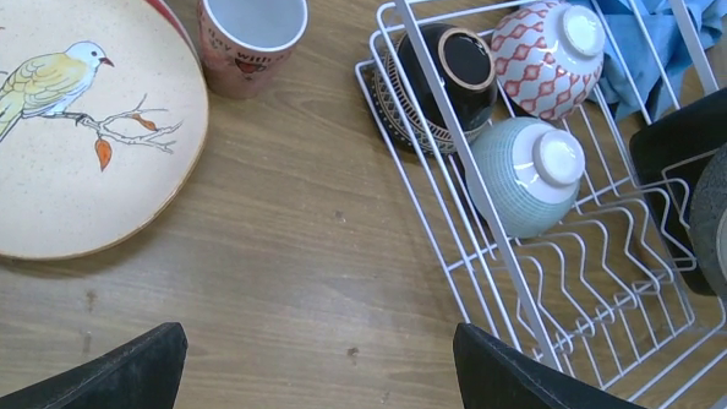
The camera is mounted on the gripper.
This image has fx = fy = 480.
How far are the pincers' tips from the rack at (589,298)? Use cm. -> 43.6cm
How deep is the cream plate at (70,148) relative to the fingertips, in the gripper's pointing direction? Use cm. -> 17.6cm
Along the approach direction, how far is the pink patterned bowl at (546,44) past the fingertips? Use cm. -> 35.2cm
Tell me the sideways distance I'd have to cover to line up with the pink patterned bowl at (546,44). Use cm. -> 19.4cm right
